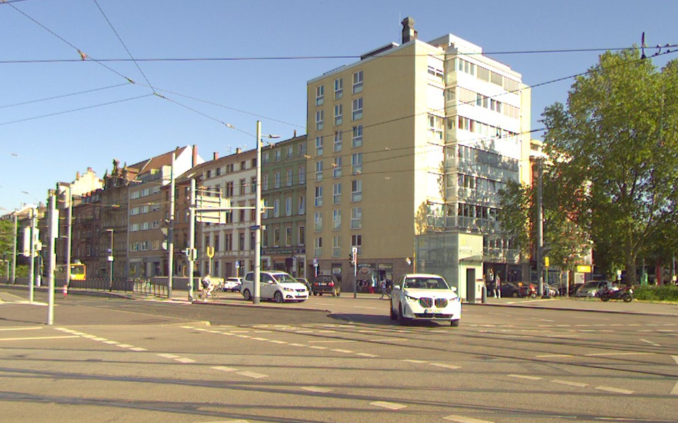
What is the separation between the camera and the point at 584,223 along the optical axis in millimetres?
53245

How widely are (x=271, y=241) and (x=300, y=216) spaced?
6.41 meters

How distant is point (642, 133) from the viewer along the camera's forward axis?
4389 centimetres

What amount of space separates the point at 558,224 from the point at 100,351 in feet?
147

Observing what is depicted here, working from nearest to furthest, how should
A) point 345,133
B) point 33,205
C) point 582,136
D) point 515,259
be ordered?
point 33,205, point 582,136, point 345,133, point 515,259

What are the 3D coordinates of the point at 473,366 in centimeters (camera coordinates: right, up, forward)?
(222, -248, 966)

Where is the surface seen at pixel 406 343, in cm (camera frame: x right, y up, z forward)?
(148, -280, 1278)

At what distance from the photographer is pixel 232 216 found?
76.1 metres

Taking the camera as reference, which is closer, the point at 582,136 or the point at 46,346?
the point at 46,346

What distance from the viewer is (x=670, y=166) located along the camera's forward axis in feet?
159

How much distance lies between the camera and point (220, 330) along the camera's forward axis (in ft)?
48.3

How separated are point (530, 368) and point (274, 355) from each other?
431cm

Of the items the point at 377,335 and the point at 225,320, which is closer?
the point at 377,335

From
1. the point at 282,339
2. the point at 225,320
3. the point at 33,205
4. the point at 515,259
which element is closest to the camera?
the point at 282,339

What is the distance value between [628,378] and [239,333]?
847 centimetres

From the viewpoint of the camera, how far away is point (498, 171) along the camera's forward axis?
62237 mm

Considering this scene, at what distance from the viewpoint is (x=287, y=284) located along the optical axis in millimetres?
31912

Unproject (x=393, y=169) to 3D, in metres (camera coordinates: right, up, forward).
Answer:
(5.07, 3.87, 56.40)

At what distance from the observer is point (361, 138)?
5973 centimetres

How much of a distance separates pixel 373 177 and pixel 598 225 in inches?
802

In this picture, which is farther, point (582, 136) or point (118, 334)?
point (582, 136)

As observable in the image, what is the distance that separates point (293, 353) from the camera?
10.8 meters

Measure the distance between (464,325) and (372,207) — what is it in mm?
40121
